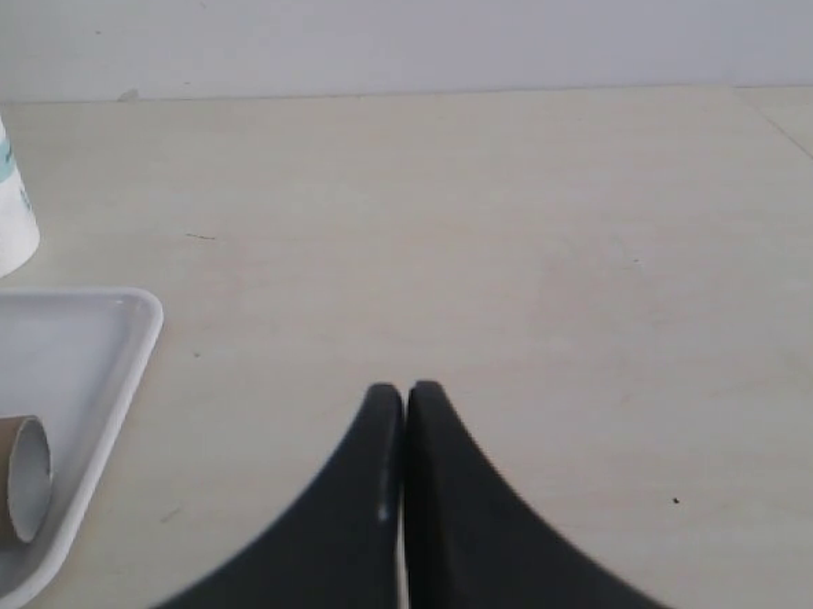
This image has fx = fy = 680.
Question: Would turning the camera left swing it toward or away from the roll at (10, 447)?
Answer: Toward.

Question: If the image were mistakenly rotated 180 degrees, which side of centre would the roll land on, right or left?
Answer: Right.

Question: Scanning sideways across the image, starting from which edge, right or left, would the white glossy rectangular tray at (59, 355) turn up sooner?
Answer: Left.

